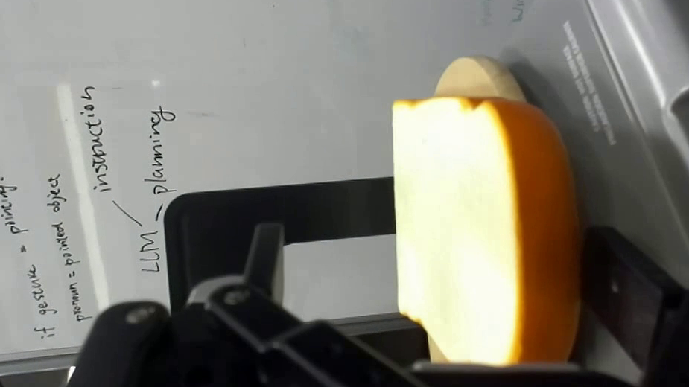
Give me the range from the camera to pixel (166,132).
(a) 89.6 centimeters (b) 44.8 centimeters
(a) 89.6 centimeters
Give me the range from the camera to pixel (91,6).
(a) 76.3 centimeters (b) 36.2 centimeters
(a) 76.3 centimeters
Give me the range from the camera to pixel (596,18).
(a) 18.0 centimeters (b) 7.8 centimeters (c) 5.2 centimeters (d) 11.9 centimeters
(a) 18.0 centimeters
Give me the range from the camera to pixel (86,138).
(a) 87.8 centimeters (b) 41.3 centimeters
(a) 87.8 centimeters
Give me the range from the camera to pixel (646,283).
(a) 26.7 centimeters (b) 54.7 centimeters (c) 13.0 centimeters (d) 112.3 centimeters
(c) 13.0 centimeters
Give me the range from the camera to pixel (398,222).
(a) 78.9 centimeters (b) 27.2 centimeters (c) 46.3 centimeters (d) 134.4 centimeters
(b) 27.2 centimeters
